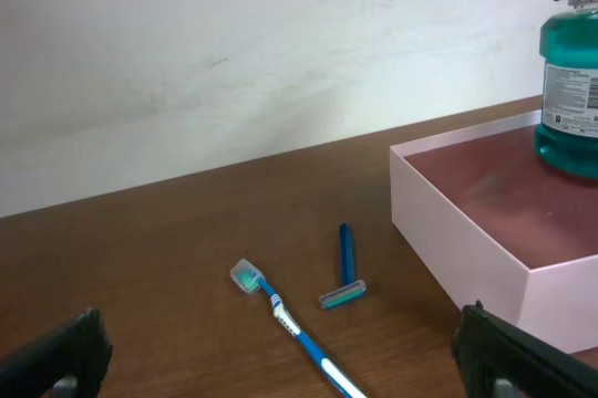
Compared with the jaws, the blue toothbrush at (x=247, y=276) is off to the left.
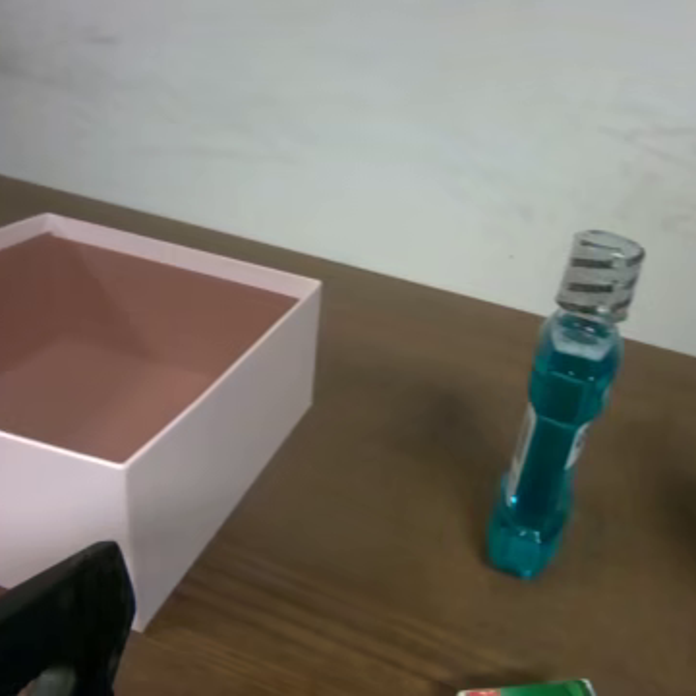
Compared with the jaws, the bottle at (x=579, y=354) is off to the right.
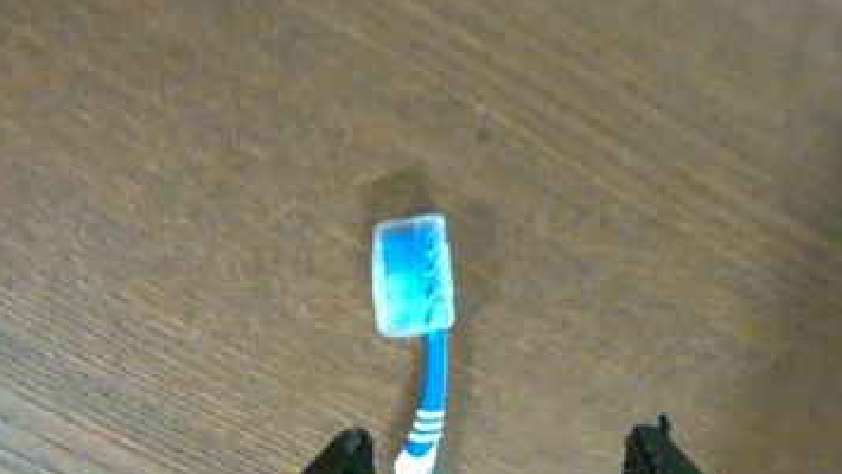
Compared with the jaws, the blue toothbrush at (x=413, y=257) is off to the left.
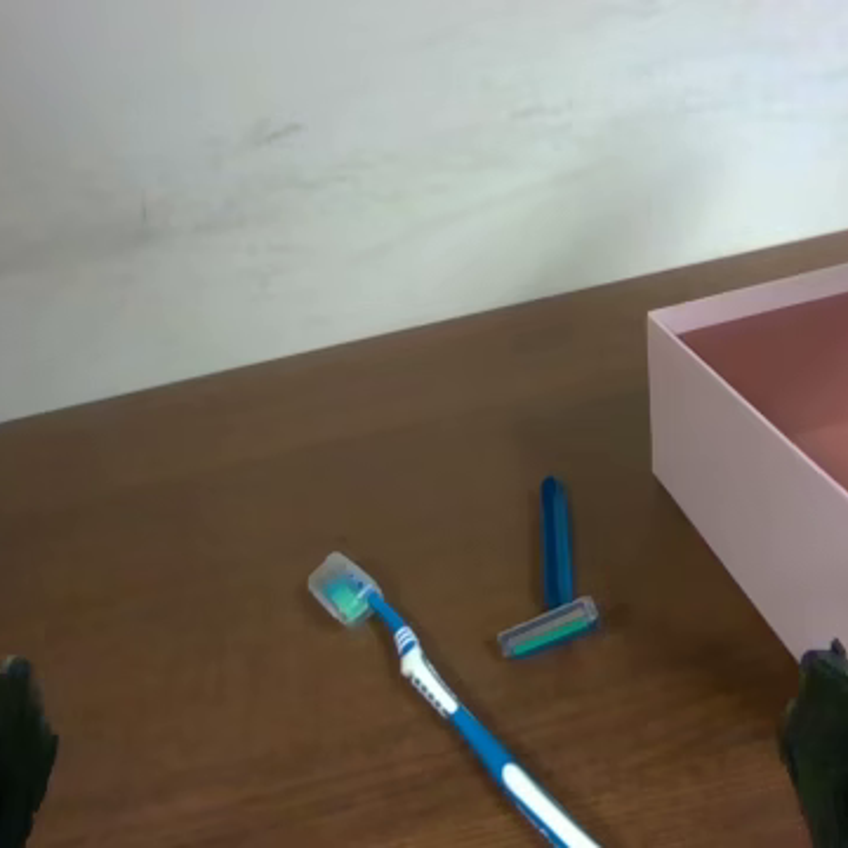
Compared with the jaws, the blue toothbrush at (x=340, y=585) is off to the left.
